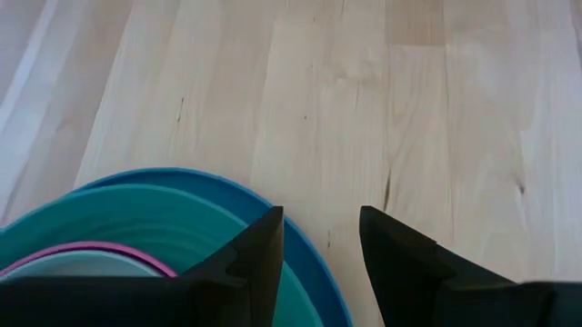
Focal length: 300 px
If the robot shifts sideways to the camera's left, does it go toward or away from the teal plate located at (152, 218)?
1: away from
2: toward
2
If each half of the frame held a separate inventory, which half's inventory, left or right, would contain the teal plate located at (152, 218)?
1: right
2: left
2
